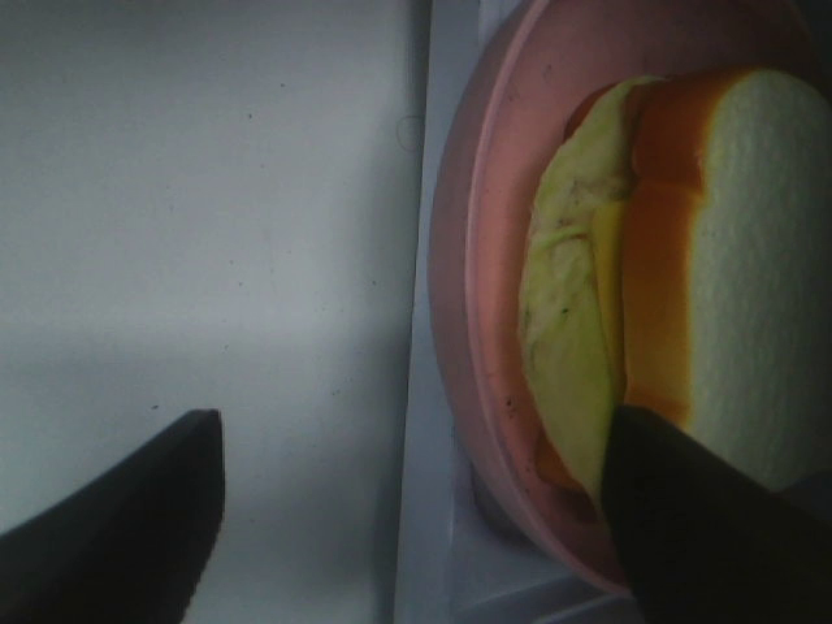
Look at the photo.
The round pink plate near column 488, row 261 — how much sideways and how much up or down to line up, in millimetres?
right 24 mm and up 8 mm

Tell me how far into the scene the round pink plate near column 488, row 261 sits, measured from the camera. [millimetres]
201 mm

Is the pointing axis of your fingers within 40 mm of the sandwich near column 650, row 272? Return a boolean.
false

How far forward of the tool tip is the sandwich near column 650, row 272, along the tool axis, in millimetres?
85 mm

